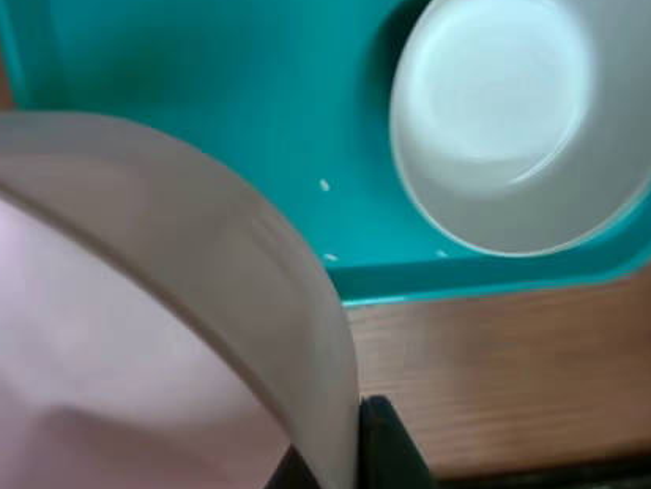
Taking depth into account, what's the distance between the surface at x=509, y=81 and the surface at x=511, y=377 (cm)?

Looks like 17.3 cm.

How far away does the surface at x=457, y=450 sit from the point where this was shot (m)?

0.318 m.

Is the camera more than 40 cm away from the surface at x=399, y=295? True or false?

False.

